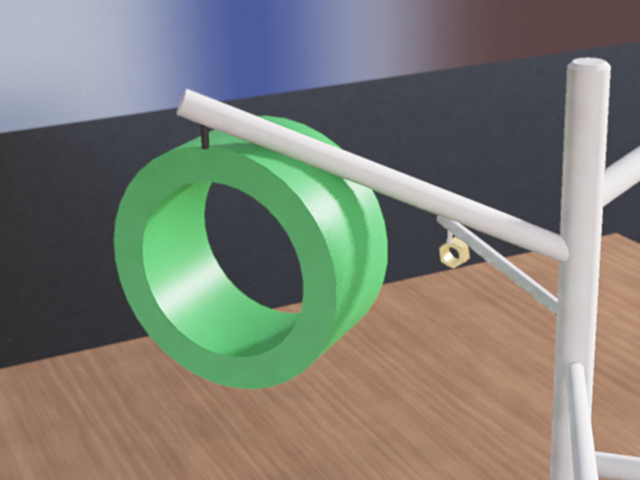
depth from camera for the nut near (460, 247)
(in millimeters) ~602 millimeters
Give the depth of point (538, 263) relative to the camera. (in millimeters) ~1255 millimeters
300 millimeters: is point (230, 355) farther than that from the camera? yes
